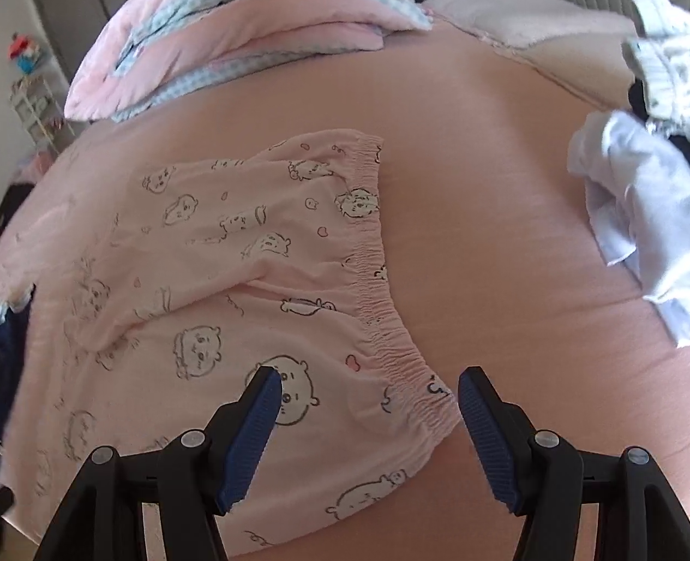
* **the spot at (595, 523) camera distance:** 9 centimeters
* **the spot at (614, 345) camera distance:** 15 centimeters
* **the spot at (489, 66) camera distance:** 43 centimeters
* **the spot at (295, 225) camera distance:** 25 centimeters
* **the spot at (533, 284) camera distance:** 19 centimeters
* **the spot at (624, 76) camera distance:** 28 centimeters
